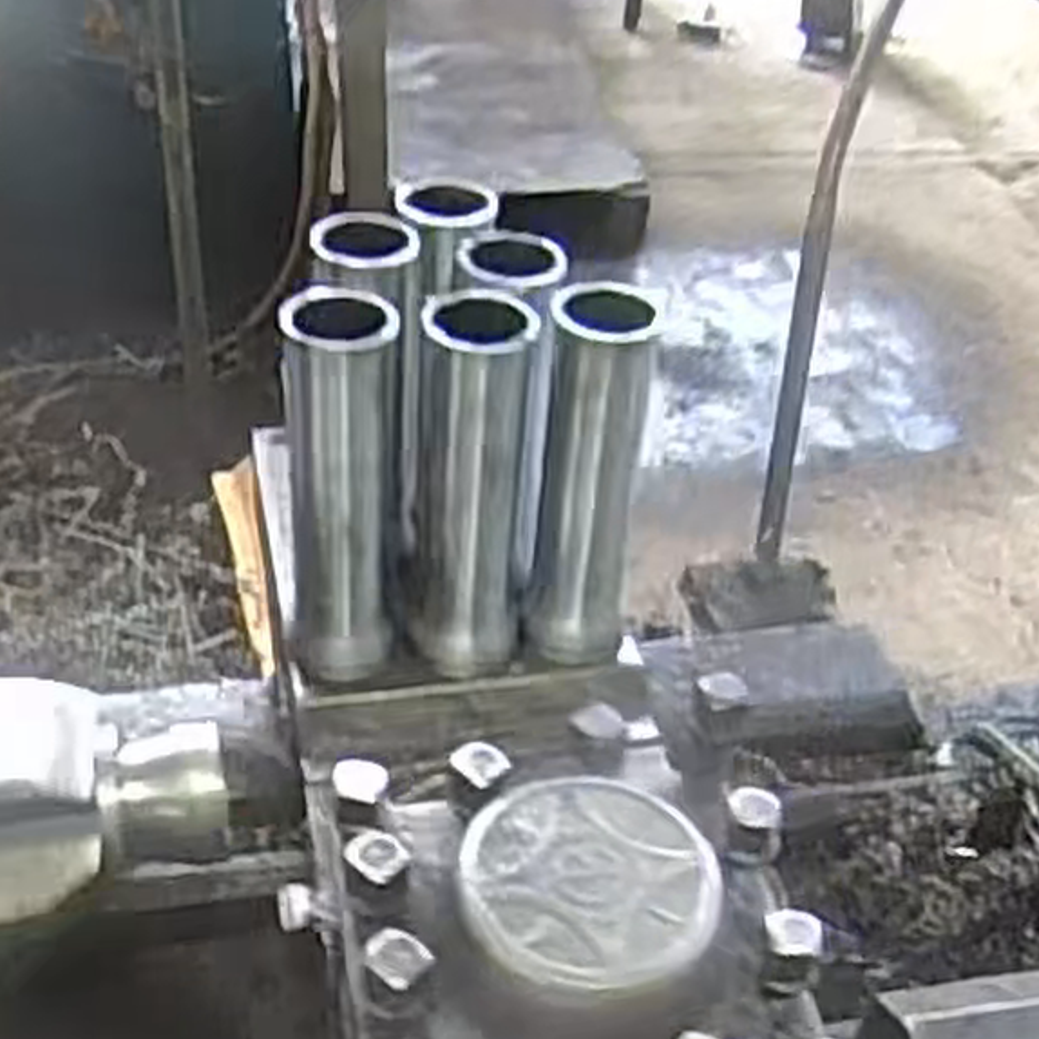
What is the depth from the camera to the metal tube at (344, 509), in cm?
66.2
